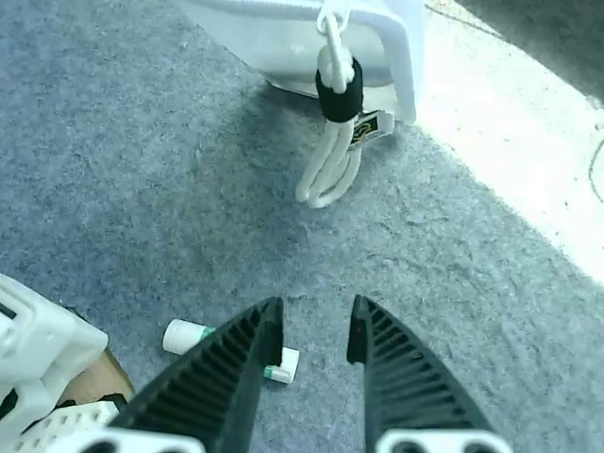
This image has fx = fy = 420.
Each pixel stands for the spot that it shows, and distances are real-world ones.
The point at x=477, y=252 and the point at x=220, y=164 sit about 8 inches from each other.
Of the point at x=455, y=321 and the point at x=229, y=413, the one nearer the lens is the point at x=229, y=413.
The scene depth at the point at x=323, y=325 is 11 inches.
The distance from the point at x=323, y=325 to the point at x=380, y=266 is 2 inches.
In the comparison between the point at x=486, y=371 and the point at x=220, y=164, the closer to the camera is the point at x=486, y=371.
